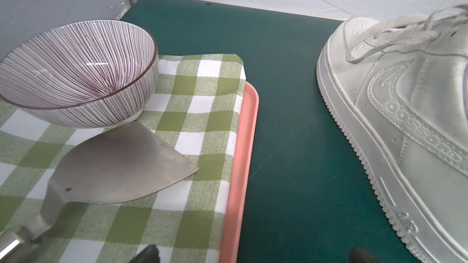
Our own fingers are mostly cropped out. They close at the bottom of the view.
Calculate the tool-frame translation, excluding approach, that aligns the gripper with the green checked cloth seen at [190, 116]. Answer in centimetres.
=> 6.5 cm to the left; 2.9 cm up.
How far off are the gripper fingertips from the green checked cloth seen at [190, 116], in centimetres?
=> 14.3 cm.
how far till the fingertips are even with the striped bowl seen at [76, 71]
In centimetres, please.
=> 13.4 cm.
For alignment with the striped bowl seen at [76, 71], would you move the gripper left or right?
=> Left.
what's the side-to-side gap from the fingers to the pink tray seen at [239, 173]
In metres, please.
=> 0.015 m to the left.
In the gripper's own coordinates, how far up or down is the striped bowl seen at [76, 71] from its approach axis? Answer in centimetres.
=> 6.8 cm up.
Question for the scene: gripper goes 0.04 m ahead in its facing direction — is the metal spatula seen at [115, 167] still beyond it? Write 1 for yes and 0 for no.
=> 1
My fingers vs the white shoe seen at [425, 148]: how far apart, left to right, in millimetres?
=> 106 mm to the right.
